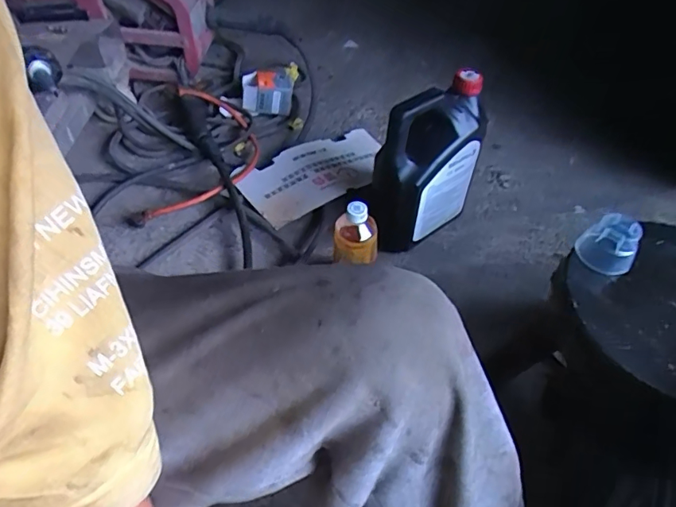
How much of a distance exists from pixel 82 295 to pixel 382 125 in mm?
1108

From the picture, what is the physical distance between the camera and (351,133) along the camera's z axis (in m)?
1.233

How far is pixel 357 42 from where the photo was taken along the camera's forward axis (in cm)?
141.4

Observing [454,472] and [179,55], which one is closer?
[454,472]

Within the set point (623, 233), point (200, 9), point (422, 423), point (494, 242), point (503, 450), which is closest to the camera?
point (422, 423)

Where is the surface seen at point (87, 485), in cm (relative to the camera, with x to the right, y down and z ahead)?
(-13.0, 12.1, 26.0)

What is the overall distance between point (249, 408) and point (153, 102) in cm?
109.7

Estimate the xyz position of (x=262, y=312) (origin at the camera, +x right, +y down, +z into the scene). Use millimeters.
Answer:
(-46, 36, 304)

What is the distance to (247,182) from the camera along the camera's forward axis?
105.8 centimetres

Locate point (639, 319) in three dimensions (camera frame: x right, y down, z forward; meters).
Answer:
(0.330, 0.072, 0.545)

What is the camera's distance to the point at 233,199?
3.281 feet

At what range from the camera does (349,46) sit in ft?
4.901

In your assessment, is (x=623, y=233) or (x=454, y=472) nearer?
(x=454, y=472)

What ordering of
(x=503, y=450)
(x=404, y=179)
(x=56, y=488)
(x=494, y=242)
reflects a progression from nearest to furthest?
(x=56, y=488)
(x=503, y=450)
(x=404, y=179)
(x=494, y=242)

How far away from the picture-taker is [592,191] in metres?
1.141

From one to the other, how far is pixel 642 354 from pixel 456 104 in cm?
47.0

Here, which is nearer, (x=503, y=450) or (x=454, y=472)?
(x=454, y=472)

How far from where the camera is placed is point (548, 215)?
1.041 meters

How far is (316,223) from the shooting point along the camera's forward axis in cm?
100.6

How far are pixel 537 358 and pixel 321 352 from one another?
50.0cm

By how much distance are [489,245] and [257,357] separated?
0.797 meters

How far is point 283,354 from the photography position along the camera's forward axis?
0.297 meters

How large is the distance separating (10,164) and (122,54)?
1003 millimetres
